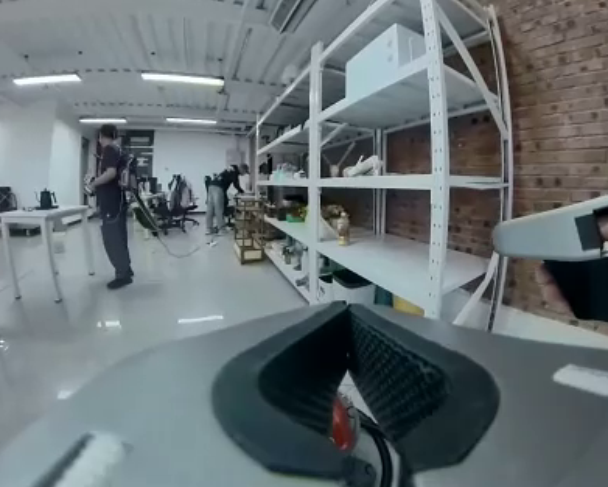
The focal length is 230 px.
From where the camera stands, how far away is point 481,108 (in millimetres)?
864

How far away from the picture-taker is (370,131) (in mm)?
1666

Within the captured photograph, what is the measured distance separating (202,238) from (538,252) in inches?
181.28

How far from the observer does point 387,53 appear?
0.742 metres

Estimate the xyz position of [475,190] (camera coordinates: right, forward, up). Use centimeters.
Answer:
(95.4, 107.8, 26.2)

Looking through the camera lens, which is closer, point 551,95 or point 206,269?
point 551,95

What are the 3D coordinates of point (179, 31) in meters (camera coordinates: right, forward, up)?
(-1.697, 2.066, 2.496)

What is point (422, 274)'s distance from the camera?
37.39 inches

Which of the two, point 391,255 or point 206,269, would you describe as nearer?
point 391,255

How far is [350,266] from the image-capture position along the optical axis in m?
1.185

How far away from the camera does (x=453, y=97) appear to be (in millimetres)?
814

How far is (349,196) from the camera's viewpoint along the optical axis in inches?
87.09

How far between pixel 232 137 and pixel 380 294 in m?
5.892

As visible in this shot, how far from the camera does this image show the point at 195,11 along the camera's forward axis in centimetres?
154.4

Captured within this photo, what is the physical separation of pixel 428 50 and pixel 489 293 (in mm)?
1219

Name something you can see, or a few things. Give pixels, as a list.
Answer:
- red vacuum cleaner (339, 425)

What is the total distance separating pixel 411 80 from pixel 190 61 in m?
3.755
